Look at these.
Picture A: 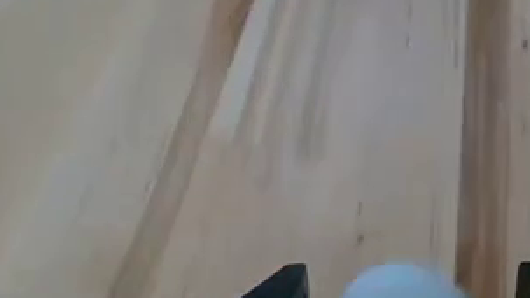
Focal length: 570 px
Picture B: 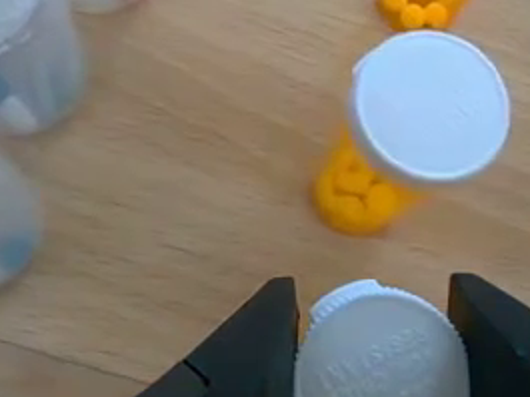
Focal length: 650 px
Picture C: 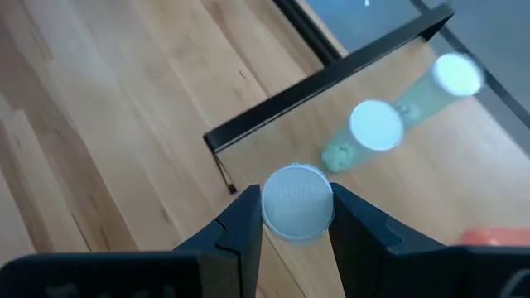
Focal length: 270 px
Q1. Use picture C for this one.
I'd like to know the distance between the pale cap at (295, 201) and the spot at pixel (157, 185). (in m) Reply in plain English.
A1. It comes to 0.262 m.

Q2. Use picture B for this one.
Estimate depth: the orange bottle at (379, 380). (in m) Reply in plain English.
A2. Estimated at 0.089 m.

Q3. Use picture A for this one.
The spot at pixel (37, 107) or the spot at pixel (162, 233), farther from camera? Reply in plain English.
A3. The farther one is the spot at pixel (37, 107).

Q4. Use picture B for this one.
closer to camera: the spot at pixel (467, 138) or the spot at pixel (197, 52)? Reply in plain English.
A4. The spot at pixel (467, 138), I think.

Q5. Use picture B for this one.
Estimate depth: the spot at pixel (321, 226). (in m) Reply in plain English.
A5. I'd estimate 0.159 m.

